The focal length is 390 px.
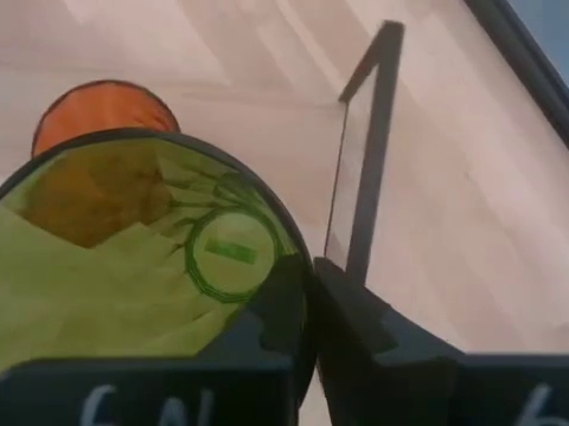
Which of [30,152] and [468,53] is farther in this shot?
[468,53]

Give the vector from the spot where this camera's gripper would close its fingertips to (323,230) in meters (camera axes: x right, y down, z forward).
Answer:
(0.026, -0.003, 0.235)

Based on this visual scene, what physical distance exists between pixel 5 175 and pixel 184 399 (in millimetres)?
385

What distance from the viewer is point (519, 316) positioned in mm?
389

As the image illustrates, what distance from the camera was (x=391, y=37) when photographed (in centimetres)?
20.8

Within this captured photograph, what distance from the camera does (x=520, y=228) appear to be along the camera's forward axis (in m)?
0.390

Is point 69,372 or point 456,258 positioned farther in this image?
point 456,258

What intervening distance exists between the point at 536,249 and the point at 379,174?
27.6 centimetres

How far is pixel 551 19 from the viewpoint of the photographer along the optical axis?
0.386 meters

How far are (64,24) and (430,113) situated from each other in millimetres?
376

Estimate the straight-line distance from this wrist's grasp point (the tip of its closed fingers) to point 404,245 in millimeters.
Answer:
297

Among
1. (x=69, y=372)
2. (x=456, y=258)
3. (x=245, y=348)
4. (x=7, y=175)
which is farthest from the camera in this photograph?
(x=456, y=258)

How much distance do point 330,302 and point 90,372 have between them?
58 millimetres

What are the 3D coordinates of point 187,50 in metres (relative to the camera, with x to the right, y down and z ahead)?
(-0.096, -0.161, 0.382)

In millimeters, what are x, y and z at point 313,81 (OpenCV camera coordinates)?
(29, -131, 385)

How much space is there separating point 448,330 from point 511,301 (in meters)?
0.070

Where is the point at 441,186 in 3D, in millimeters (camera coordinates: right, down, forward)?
(155, -26, 387)

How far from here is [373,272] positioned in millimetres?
382

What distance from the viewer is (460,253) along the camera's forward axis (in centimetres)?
38.8

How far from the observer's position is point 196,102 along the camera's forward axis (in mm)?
342

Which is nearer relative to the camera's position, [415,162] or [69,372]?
[69,372]

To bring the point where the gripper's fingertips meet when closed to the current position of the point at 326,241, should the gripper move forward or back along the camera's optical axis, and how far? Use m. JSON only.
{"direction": "forward", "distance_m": 0.235}

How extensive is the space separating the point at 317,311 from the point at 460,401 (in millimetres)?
56

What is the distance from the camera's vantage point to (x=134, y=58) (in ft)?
1.247

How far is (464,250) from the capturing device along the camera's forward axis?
0.388 metres

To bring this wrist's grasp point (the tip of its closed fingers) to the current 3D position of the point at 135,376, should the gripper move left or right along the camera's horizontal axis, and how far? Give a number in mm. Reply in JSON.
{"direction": "left", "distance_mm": 21}

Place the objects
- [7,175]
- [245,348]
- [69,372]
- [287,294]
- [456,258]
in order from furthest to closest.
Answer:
[456,258], [7,175], [287,294], [245,348], [69,372]
